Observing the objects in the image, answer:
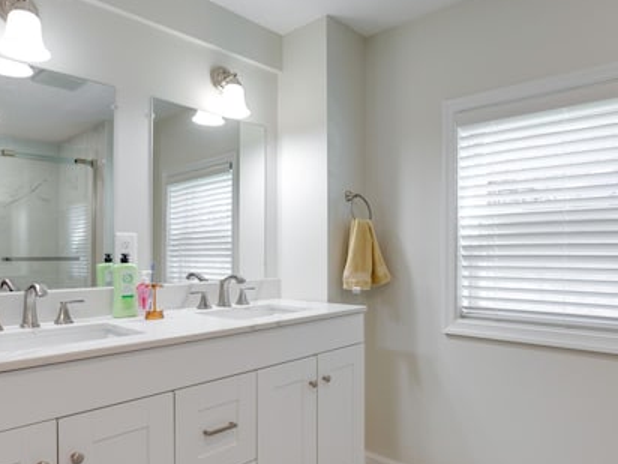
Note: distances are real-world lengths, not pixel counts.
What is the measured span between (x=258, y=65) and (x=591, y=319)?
204 centimetres

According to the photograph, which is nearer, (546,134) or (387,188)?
(546,134)

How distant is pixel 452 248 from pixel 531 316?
0.47 meters

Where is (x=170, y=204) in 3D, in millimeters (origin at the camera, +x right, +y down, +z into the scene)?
(-654, -127, 2164)

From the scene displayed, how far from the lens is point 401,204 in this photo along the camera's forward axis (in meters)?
2.51

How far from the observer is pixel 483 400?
2.17m

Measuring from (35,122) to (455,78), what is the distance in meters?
1.90

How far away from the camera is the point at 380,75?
2.62m

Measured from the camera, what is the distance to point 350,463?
6.91 ft

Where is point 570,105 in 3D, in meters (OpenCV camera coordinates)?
(1.10, -0.53, 1.95)

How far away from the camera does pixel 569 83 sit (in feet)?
6.40

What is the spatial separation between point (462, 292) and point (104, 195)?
1.72 metres

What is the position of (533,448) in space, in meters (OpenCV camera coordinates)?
(0.99, 0.95, 2.01)

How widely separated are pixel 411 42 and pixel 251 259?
145cm

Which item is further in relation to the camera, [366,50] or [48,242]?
[366,50]

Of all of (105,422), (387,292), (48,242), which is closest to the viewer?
(105,422)

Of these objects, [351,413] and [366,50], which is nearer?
[351,413]

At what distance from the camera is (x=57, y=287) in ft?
5.81

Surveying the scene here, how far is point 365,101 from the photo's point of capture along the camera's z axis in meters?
2.68

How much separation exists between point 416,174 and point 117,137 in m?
1.48

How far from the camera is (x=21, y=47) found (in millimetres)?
1642

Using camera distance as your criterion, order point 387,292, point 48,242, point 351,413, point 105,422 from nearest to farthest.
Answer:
1. point 105,422
2. point 48,242
3. point 351,413
4. point 387,292

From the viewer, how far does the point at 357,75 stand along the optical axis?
2.64m
